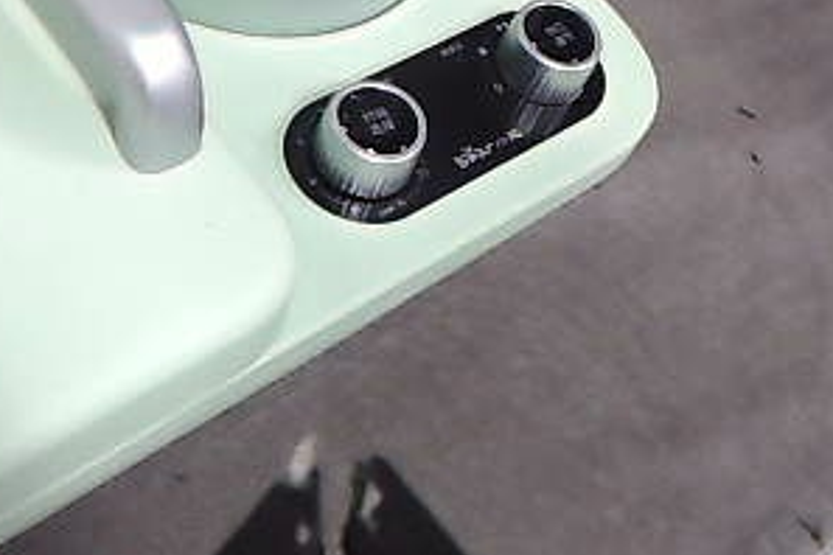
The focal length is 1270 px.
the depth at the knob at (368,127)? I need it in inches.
15.5
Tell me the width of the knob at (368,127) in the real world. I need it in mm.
34
